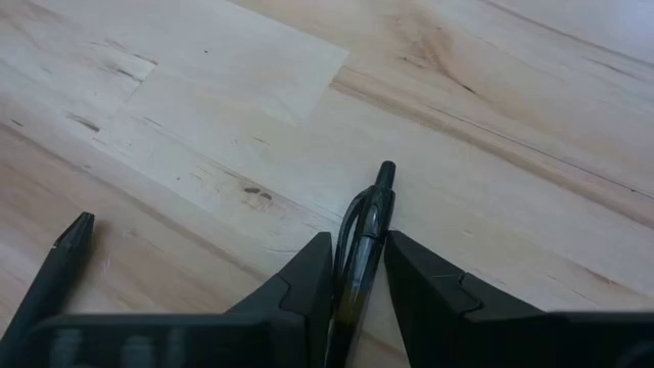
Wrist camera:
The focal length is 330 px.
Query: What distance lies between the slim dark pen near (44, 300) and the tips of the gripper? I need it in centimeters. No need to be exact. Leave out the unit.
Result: 10
